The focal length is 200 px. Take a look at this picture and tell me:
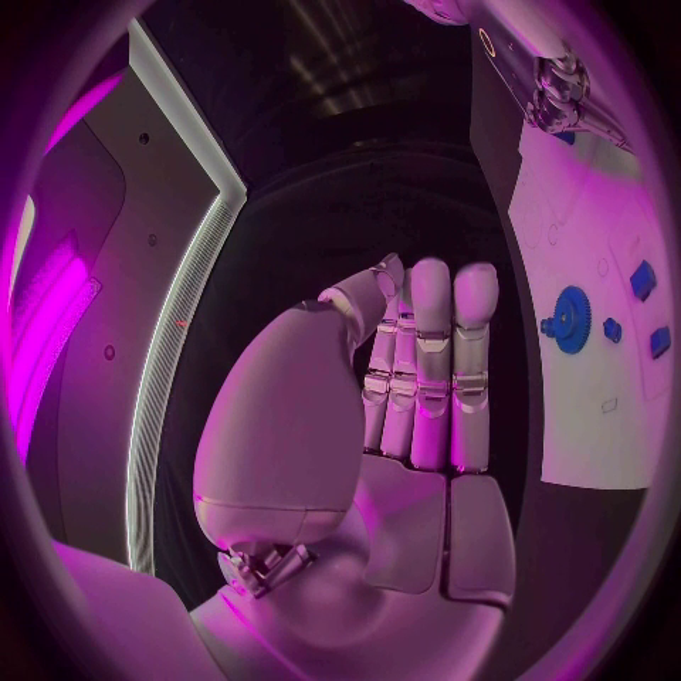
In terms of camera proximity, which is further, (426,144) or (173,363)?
(173,363)

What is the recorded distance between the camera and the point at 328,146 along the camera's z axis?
1.03m

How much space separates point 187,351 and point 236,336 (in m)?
0.59

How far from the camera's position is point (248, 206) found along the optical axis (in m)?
1.31

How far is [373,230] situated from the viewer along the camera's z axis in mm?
640

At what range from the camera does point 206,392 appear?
0.85 metres

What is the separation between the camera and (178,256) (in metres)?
1.02

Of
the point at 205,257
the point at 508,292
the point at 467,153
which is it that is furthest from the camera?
the point at 205,257

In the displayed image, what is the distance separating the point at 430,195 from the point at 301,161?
3.466 feet

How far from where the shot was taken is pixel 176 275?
1.02 m

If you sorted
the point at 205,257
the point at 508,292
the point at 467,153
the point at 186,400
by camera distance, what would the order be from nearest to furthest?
1. the point at 508,292
2. the point at 467,153
3. the point at 186,400
4. the point at 205,257

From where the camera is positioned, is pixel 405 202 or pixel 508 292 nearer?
pixel 508 292

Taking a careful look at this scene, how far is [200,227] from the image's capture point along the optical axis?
1.14 metres

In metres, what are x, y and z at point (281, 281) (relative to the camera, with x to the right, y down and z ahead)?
(-0.265, -0.206, 0.797)

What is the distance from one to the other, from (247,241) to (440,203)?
3.589ft

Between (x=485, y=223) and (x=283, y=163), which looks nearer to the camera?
(x=485, y=223)

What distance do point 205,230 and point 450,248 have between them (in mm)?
1607

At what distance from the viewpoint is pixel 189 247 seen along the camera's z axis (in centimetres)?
108.7

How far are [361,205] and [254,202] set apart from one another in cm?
104.5

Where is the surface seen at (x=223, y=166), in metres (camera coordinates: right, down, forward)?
(-1.029, -1.205, 1.211)

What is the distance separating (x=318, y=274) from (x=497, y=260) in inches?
23.57

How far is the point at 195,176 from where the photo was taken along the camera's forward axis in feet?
3.35

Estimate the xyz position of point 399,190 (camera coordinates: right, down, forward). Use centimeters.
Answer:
(22.1, -46.9, 64.5)
